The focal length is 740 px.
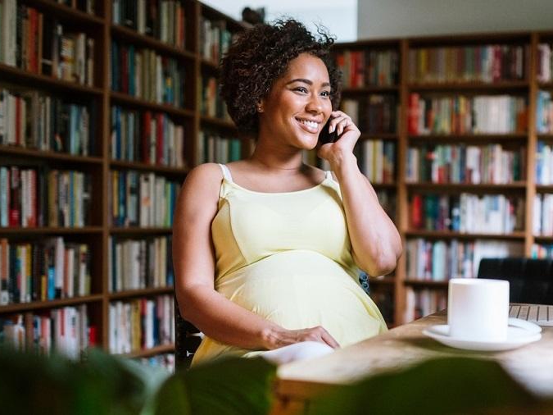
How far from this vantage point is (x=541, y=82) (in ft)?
14.8

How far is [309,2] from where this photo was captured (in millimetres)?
5505

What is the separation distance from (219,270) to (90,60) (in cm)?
202

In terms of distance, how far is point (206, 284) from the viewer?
1.61 meters

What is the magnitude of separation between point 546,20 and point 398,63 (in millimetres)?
967

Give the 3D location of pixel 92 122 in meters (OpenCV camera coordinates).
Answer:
(-0.84, -0.39, 3.41)

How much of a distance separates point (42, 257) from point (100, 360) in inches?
121

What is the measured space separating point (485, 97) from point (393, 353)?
13.1ft

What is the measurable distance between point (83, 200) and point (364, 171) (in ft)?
7.05

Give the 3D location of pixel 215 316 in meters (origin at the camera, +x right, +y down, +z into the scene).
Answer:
(-0.13, 0.22, 1.52)

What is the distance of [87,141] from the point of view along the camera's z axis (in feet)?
11.1

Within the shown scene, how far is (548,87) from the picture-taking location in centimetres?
458

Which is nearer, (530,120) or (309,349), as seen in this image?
(309,349)

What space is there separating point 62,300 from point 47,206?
1.33 ft

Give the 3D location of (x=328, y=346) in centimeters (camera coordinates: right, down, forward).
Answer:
(9, 23, 125)

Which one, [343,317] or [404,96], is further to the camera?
[404,96]

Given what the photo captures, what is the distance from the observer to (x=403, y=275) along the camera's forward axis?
15.9 feet

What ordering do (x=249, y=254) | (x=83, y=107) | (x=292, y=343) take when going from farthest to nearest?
(x=83, y=107) > (x=249, y=254) > (x=292, y=343)

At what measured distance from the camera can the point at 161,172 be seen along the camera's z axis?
4061 mm

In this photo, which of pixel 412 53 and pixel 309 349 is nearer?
pixel 309 349

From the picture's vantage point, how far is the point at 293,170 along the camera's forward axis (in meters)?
1.84

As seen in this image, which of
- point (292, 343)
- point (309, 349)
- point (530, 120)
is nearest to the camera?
point (309, 349)

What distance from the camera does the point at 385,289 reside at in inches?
194
